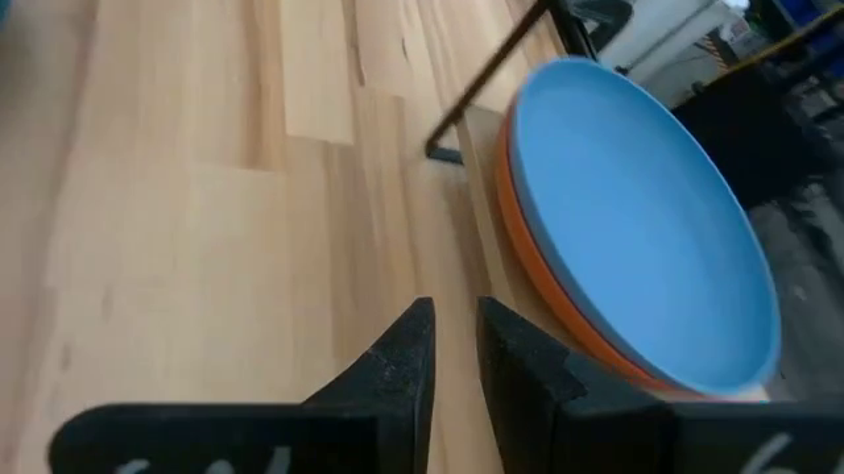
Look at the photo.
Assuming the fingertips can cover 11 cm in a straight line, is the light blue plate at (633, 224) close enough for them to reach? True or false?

false

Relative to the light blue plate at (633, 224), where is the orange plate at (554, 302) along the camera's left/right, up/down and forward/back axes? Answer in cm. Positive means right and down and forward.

-7.3, +3.6, -7.7

